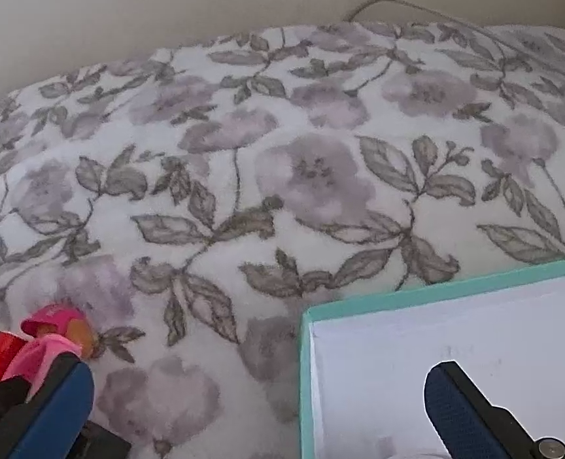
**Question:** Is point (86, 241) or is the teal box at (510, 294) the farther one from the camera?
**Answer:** Point (86, 241) is deeper.

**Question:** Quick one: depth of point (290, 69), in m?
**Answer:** Approximately 0.318 m.

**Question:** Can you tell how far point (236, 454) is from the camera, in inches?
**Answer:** Roughly 6.3 in from the viewpoint.

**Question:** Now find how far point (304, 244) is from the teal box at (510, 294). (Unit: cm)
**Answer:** Close to 11.4 cm.

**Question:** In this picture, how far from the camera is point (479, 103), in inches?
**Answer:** Point (479, 103) sits about 10.7 in away.

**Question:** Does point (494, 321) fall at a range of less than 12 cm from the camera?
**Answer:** No.

